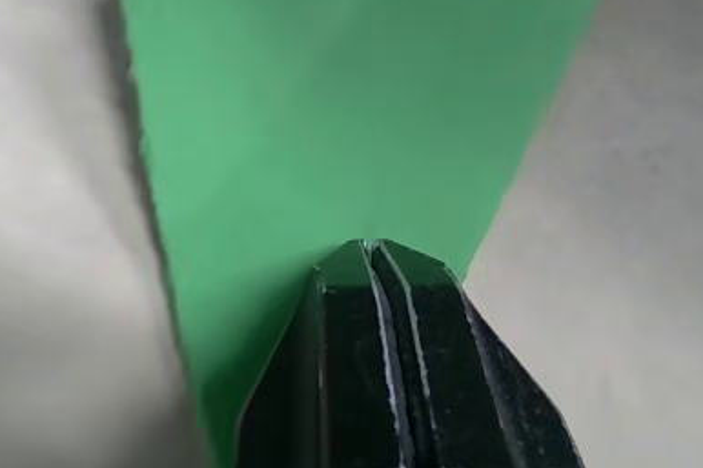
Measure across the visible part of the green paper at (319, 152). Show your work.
Actual size ≈ 6.0 cm
Endpoints: (130, 44), (477, 244)
Size in pixels = √((477 − 130)² + (244 − 44)²) = 401 px
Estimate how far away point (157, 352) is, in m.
0.09
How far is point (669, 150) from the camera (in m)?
0.13
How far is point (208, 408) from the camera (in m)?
0.08
